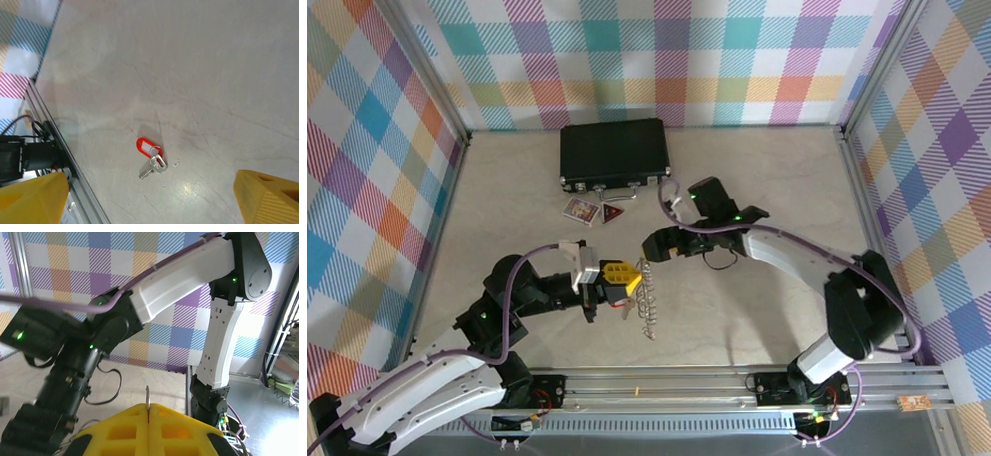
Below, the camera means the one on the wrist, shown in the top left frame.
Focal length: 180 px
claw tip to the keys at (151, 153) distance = 16.7 centimeters
